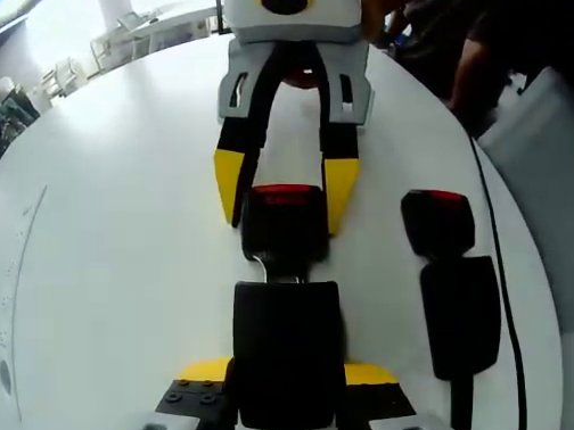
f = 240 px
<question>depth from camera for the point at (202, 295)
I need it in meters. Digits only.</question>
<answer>0.135</answer>
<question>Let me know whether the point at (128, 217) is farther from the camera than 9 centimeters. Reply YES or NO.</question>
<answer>YES</answer>
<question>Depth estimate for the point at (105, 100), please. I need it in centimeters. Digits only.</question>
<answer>31.2</answer>
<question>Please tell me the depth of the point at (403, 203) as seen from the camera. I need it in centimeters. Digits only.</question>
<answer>15.9</answer>
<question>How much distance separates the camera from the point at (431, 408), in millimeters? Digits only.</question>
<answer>91</answer>
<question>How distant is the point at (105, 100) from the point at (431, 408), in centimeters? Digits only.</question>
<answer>57.8</answer>
